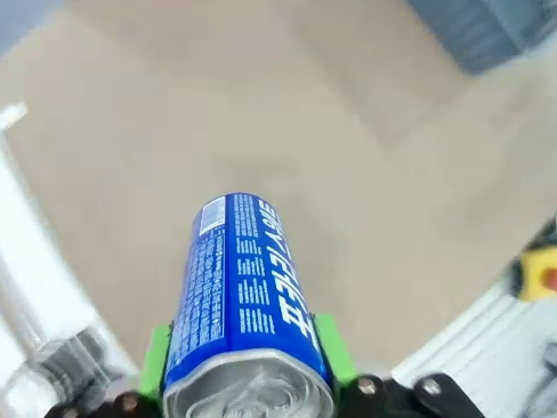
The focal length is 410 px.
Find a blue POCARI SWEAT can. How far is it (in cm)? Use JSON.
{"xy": [245, 376], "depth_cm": 10.6}
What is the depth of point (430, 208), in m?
0.430
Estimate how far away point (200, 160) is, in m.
0.434
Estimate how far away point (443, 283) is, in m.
0.433
